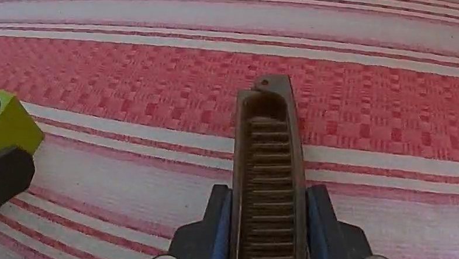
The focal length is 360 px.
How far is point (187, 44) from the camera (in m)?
0.188
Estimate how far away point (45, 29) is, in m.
0.213
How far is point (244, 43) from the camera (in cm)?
18.7
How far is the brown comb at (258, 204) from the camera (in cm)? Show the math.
Physical span ≈ 2.4 cm
Edges: (231, 203), (306, 207)
Apparent span = √((306 − 231)² + (207 − 203)²) = 75 px
Depth = focal length × physical span ÷ apparent span = 360 × 2.4 ÷ 75 = 11.5 cm
